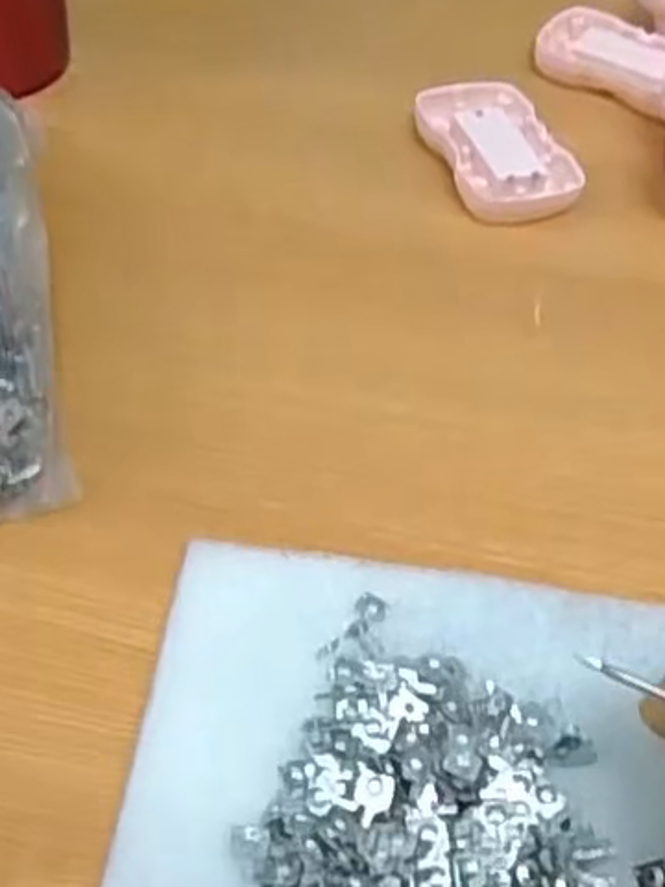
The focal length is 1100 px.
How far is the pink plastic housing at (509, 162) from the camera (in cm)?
51.1
